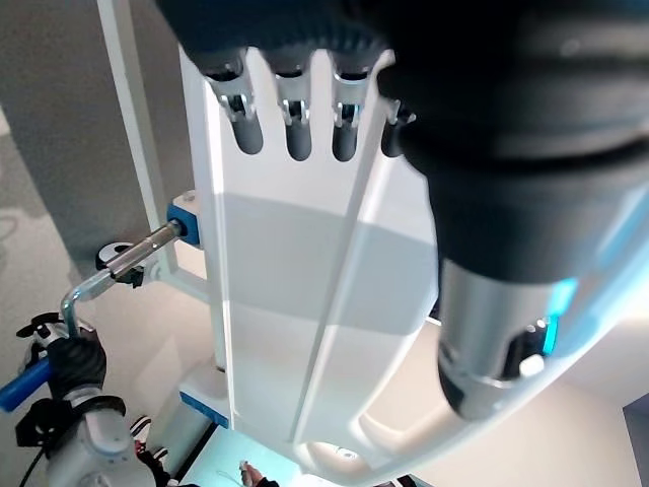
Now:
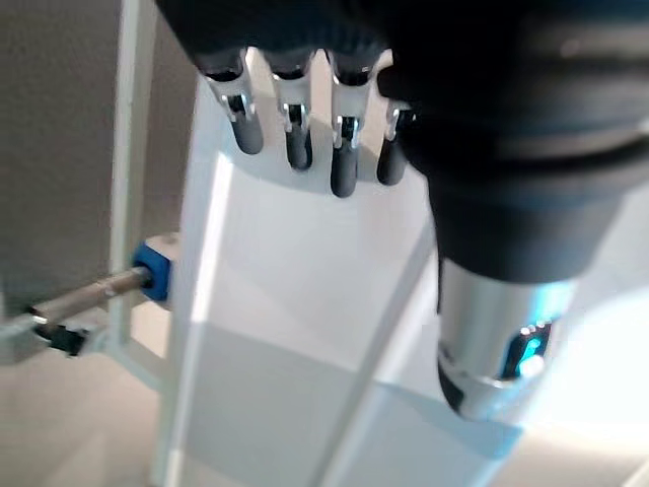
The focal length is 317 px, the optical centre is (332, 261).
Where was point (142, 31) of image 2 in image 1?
out of view
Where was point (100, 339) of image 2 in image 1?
[155, 271]
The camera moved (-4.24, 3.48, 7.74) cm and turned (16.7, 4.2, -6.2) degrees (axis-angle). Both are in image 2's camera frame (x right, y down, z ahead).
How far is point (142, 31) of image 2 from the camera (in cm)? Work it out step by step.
Match in image 1: out of view, so can't triangulate
Depth ≈ 37.1 cm
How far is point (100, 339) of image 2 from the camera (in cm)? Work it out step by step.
Match in image 1: (155, 271)
Lens distortion: small
With the camera's turn undone = (155, 271) rotated by (-16.7, -4.2, 6.2) degrees = (109, 347)
Disparity in x = 109 - 100 = 9 px, too small to triangulate
Depth ≈ 53.5 cm
